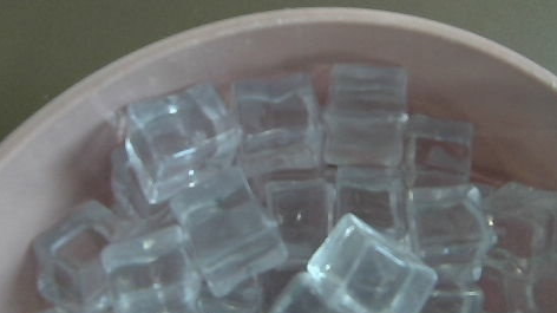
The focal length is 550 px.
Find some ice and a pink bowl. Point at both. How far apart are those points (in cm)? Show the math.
Ice: at (368, 278), depth ≈ 15.4 cm
Pink bowl: at (542, 136), depth ≈ 15.2 cm
Difference across the image ≈ 6.3 cm
Depth difference = 15.4 − 15.2 = 0.2 cm
Straight-line distance = √(difference across the image² + depth difference²) = √(6.3² + 0.2²) = 6.3 cm
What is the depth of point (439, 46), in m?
0.139
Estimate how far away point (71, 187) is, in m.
0.145
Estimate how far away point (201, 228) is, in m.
0.150
